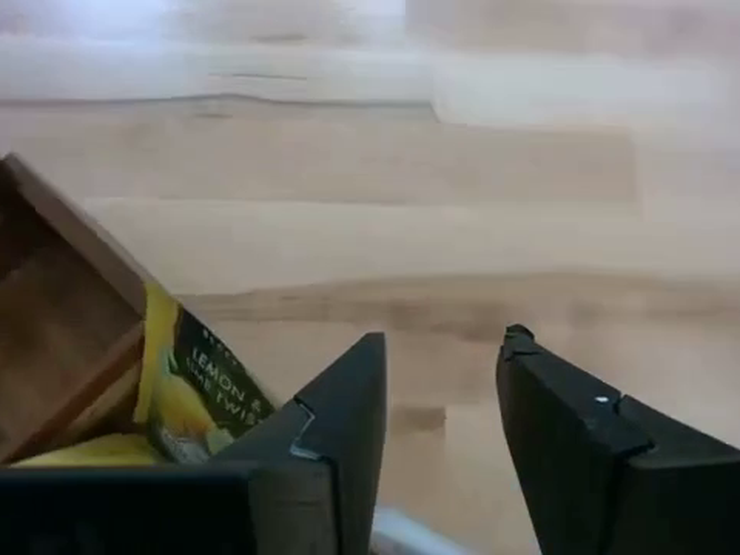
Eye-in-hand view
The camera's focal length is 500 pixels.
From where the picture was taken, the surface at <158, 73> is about 25 cm away.
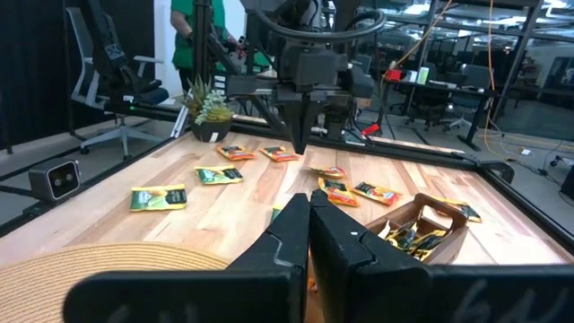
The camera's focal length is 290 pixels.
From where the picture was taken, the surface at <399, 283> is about 4 cm away.
